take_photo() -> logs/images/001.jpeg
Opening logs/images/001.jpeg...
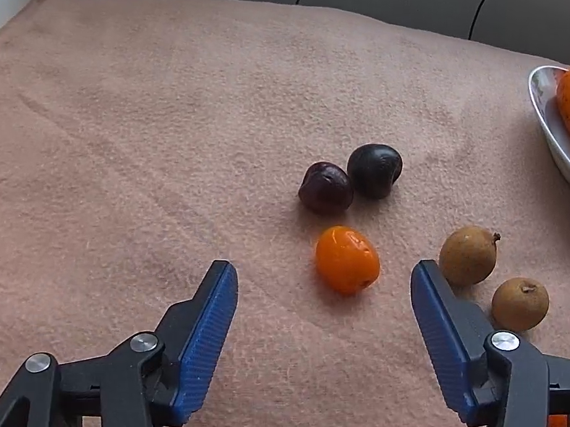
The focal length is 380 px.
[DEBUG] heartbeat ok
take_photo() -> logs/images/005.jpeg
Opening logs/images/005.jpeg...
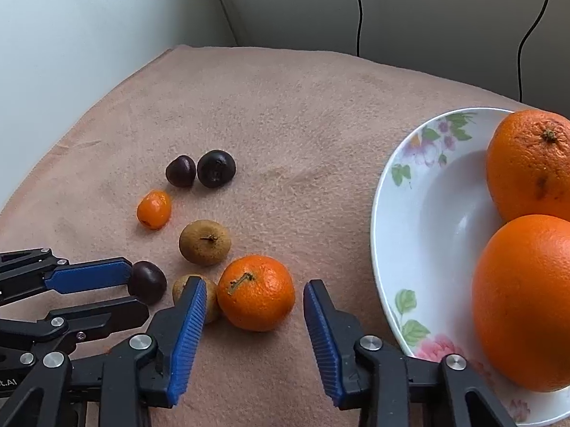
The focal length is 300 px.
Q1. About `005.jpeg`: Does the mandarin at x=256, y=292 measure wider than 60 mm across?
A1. no

